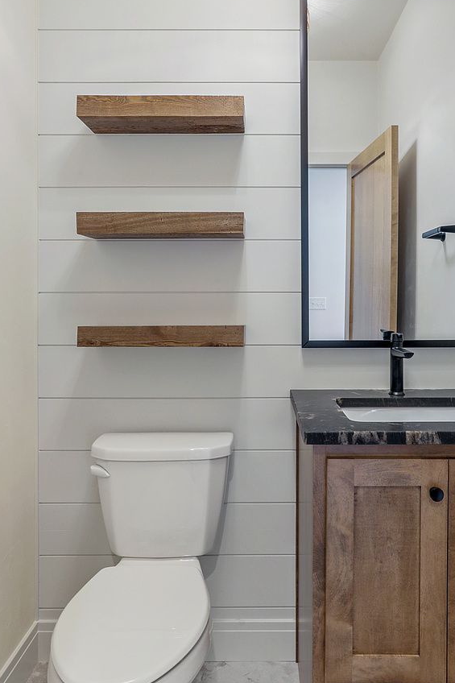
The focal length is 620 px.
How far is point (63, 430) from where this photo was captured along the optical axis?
2.09 meters

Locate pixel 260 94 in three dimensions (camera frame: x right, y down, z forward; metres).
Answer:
(0.11, -0.81, 1.97)

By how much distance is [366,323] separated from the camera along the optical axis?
200 cm

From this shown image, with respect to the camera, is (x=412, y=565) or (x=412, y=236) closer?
(x=412, y=565)

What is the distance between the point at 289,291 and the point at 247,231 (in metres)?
0.24

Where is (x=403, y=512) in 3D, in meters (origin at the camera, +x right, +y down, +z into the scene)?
(0.41, 0.40, 1.45)

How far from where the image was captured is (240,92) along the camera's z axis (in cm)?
198

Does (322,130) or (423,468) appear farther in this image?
(322,130)

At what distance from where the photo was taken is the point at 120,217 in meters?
1.88

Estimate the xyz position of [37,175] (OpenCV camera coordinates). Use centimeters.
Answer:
(-62, -55, 203)

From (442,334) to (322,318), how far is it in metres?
0.39

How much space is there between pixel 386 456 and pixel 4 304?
3.73ft

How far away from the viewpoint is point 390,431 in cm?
142

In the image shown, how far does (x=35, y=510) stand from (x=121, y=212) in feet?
3.34

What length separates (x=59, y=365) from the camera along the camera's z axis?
2.07m

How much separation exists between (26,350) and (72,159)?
0.64m

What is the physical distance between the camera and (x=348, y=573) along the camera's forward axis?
57.4 inches

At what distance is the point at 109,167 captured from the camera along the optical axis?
6.62ft

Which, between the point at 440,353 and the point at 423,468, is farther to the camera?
the point at 440,353

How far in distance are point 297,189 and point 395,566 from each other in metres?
1.17

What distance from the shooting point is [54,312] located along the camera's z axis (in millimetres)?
2060
